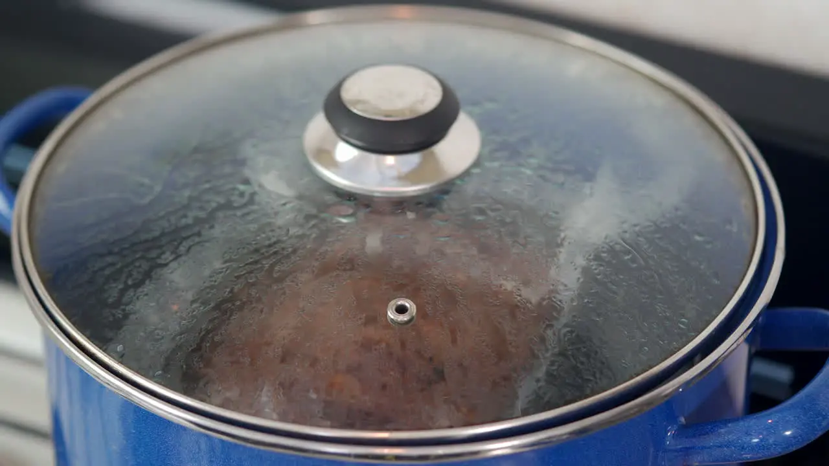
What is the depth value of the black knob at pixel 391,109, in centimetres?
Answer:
About 46.3 cm
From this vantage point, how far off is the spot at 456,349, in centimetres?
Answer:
About 42.2 cm
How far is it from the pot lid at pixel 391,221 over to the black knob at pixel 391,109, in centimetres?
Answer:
About 4.1 cm
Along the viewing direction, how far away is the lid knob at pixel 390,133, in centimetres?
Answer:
About 45.6 cm
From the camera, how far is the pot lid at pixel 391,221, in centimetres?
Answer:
About 45.8 cm
